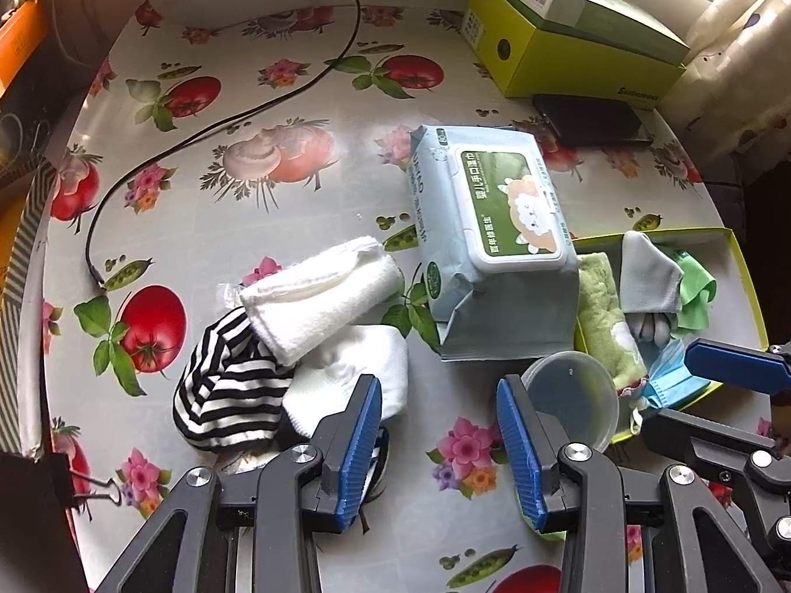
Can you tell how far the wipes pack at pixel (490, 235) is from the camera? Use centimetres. I'd say 20.5 cm.
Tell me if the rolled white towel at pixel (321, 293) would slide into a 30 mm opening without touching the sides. Nope.
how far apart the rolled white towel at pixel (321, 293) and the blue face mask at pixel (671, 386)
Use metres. ~0.263 m
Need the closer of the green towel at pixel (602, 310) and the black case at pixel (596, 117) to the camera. The green towel sits closer.
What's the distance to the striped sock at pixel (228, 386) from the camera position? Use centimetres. It's 16.6 cm away.
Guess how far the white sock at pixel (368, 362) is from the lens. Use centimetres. 20.3 cm from the camera.
